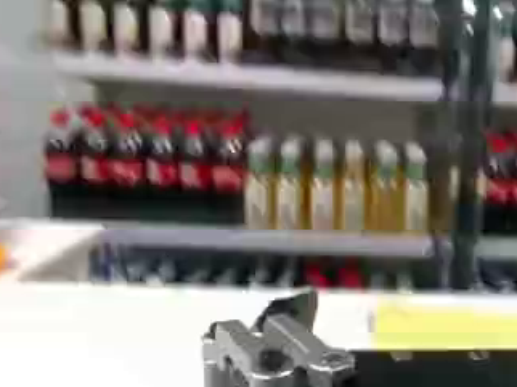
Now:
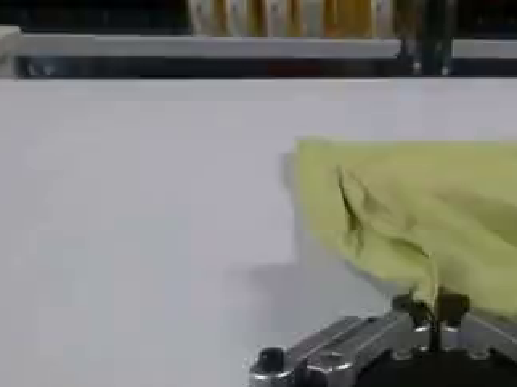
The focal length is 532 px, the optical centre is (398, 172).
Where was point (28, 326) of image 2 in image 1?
out of view
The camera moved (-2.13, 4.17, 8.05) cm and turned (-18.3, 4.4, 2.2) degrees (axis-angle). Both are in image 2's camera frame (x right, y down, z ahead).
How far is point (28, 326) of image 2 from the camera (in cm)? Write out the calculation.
Same point in image 1: out of view, so can't triangulate
Depth ≈ 25.3 cm
